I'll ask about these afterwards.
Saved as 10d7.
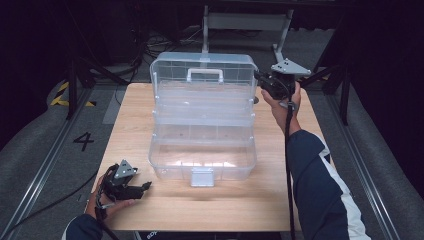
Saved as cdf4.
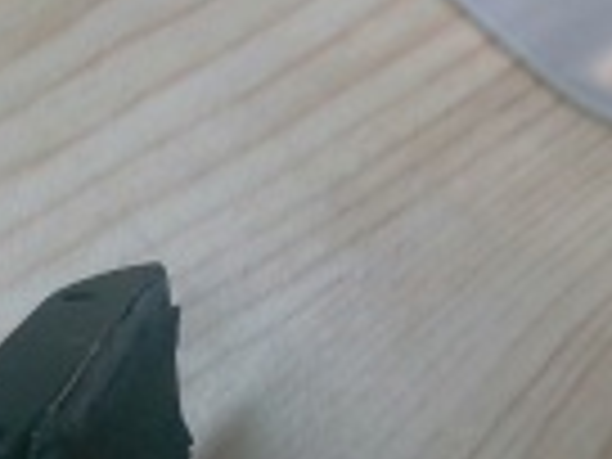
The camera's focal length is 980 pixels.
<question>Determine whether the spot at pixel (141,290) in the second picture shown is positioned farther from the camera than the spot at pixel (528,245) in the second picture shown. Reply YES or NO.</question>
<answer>NO</answer>
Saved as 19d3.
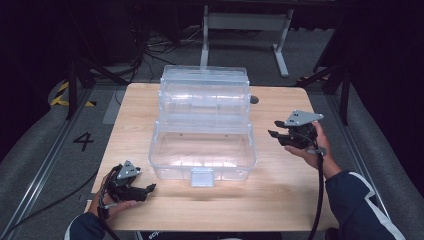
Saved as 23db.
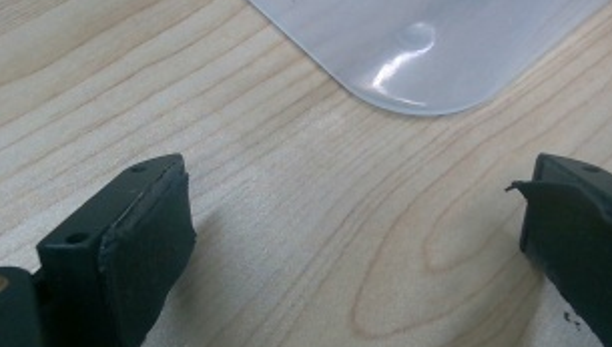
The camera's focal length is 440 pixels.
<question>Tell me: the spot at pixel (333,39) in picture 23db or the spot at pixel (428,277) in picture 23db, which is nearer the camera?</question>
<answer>The spot at pixel (428,277) in picture 23db</answer>
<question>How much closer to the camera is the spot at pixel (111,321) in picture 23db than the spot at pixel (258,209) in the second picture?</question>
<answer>2.4 in</answer>
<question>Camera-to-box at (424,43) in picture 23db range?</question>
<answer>Approx. 5.1 in</answer>
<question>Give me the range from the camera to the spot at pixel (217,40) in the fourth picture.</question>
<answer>Approx. 5.2 in</answer>
